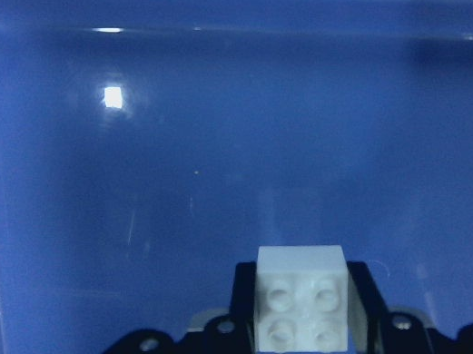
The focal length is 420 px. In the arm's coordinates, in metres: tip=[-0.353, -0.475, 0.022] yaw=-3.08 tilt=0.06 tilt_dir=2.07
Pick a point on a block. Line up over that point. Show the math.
Block: pixel (302, 280)
Going straight down, the gripper lands at: (300, 288)
Offset right in the picture ≈ 0.000 m
Offset up in the picture ≈ 0.012 m
Picture right, in the arm's axes = (cos(yaw), sin(yaw)) = (cos(-3.08), sin(-3.08)) = (-0.998, -0.062)
Picture up, in the arm's axes = (-sin(yaw), cos(yaw)) = (0.062, -0.998)
Move = offset right × picture right + offset up × picture up = 0.000 × (-0.998, -0.062) + 0.012 × (0.062, -0.998) = (0.001, -0.012) m
Target = tip + move = (-0.353, -0.475) + (0.001, -0.012) = (-0.352, -0.487) m
Length of the move = √(0.001² + (-0.012)²) = 0.012 m
Lined up before moving (within 0.02 m)? 0.012 < 0.02, so yes
